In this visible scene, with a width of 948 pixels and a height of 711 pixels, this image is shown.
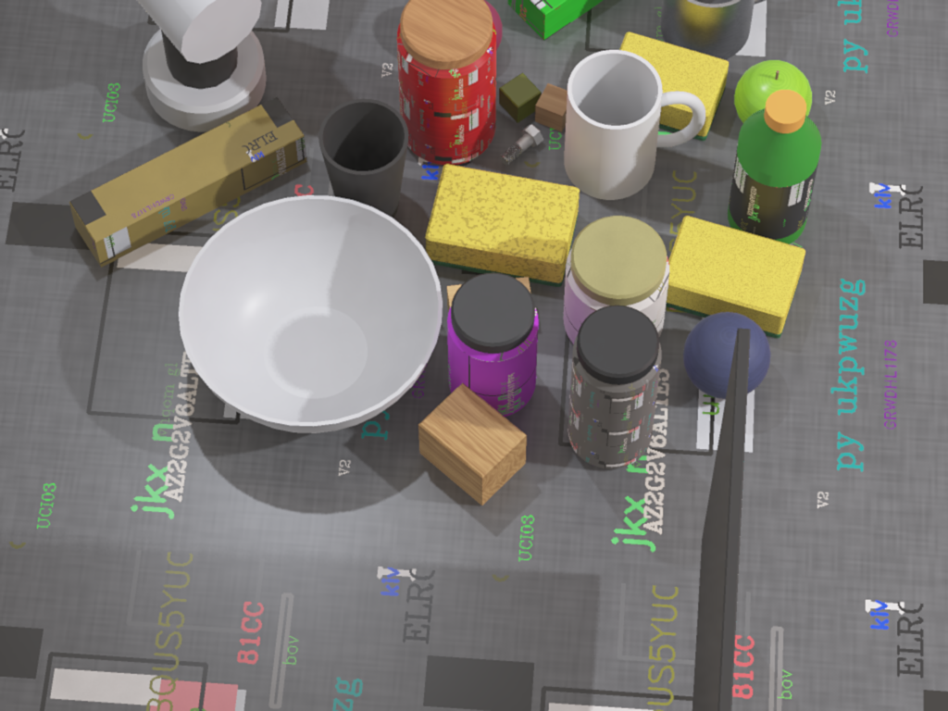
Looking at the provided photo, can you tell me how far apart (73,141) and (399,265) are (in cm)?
30.0

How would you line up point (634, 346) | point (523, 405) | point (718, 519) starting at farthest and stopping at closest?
point (523, 405) → point (634, 346) → point (718, 519)

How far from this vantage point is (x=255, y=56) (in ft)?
7.34

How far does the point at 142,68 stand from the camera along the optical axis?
7.457 ft

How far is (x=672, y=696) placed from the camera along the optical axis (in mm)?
2018

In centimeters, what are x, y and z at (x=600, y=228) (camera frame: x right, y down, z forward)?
(9.4, -9.4, 208.4)

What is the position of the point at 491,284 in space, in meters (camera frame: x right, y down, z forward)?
(0.012, -0.052, 2.043)

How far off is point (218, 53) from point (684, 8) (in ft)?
1.21

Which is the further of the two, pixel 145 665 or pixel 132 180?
pixel 132 180

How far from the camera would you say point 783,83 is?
2.20 meters

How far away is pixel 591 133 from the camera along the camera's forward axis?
2.14 m

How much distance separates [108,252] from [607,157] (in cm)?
39.2

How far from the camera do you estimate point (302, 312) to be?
7.094 ft

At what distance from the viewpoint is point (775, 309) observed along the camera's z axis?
212.5 cm

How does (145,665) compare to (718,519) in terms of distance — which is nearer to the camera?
(718,519)

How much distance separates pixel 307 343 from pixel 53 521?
0.24 m

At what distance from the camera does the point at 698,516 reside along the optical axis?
2085 mm
